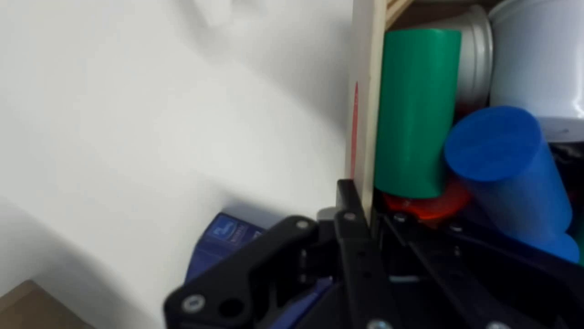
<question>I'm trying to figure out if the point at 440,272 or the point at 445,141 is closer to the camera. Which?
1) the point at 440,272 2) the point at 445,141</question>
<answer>1</answer>
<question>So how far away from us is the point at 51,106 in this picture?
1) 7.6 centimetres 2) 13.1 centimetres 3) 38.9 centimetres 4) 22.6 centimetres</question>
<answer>4</answer>
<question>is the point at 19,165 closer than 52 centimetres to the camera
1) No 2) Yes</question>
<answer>2</answer>
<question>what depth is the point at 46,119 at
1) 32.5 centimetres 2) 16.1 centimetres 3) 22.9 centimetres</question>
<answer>3</answer>
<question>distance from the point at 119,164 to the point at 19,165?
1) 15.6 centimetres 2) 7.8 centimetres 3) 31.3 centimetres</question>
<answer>2</answer>
